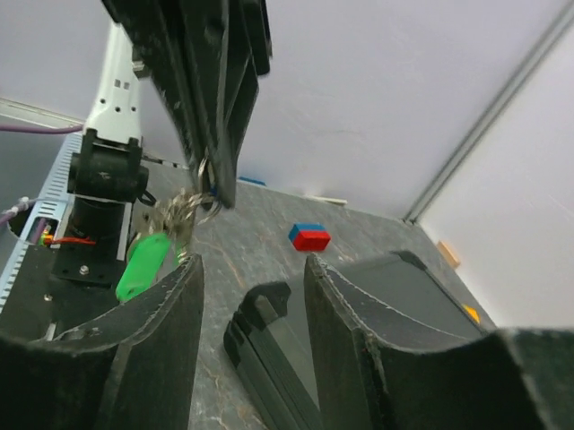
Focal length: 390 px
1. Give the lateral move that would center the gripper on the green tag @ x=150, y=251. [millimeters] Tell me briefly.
Approximately 52 mm to the left.
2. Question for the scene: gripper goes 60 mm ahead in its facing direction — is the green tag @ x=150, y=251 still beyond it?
No
